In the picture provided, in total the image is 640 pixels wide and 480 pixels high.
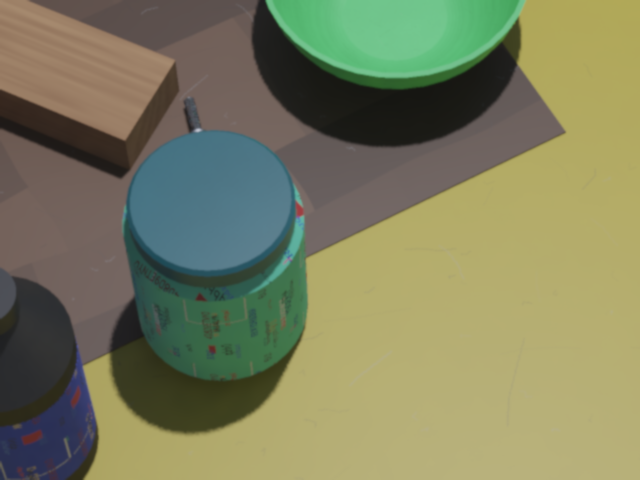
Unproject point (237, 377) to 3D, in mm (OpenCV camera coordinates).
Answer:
(-41, 68, 1073)

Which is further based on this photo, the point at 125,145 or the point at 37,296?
the point at 125,145

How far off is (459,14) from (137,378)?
27.1cm

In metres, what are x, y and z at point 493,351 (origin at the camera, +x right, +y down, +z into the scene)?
(0.086, 0.056, 1.087)

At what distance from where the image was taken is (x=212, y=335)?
1.031m

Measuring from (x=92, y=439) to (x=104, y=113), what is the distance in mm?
179

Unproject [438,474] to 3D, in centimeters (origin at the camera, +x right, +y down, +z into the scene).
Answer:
(5.7, 11.3, 105.5)

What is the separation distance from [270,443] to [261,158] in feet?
0.478

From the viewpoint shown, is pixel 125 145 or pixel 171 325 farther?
pixel 125 145

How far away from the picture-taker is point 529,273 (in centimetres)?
110.9

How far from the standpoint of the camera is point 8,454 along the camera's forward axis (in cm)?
99.6

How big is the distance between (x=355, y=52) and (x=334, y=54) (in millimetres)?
13

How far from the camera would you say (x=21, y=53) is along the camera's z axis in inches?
45.05

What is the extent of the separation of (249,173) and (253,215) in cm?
2.3

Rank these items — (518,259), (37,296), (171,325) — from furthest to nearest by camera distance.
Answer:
1. (518,259)
2. (171,325)
3. (37,296)

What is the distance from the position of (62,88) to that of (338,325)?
0.628ft

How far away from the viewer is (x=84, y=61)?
1.141 m

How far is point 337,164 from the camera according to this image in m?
1.141

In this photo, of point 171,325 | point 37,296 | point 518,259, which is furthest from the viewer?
point 518,259

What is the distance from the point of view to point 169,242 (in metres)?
0.995

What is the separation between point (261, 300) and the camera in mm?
1015

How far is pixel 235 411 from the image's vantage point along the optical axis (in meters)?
1.073
